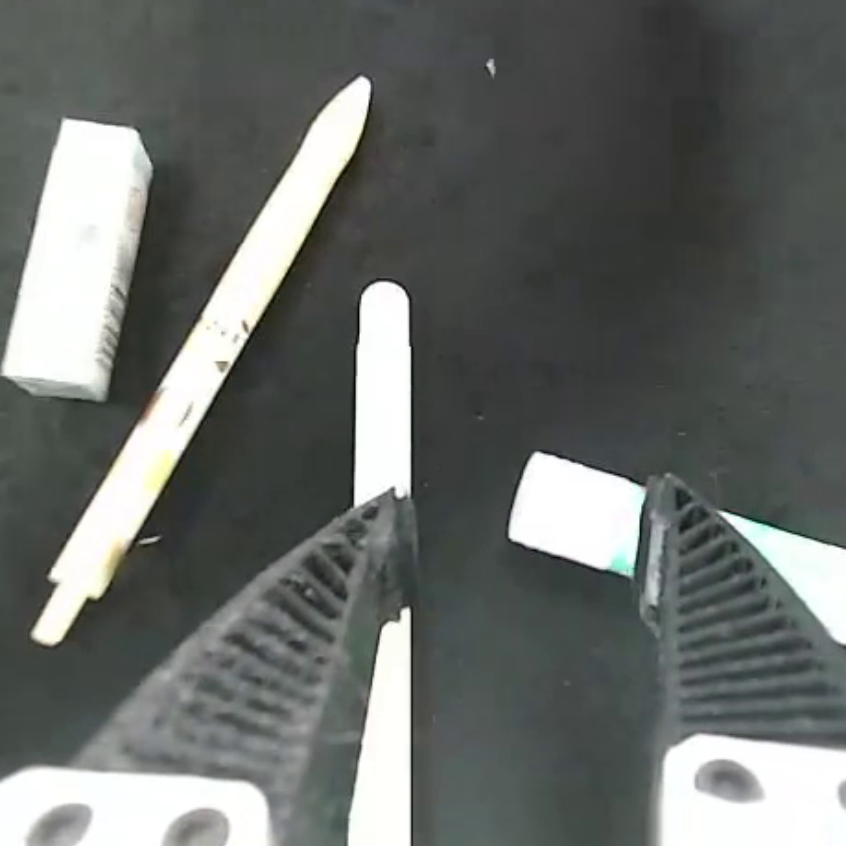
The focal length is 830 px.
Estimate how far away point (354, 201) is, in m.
0.21
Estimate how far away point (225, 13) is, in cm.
22.2
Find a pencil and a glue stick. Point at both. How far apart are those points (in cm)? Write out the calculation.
Pencil: pixel (218, 365), depth ≈ 18.6 cm
Glue stick: pixel (577, 511), depth ≈ 18.1 cm
Gap across the image ≈ 8.6 cm
Depth gap = 18.6 - 18.1 = 0.5 cm
Distance = √(gap across the image² + depth gap²) = √(8.6² + 0.5²) = 8.6 cm
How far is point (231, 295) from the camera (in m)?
0.19
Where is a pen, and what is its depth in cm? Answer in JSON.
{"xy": [384, 391], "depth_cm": 19.2}
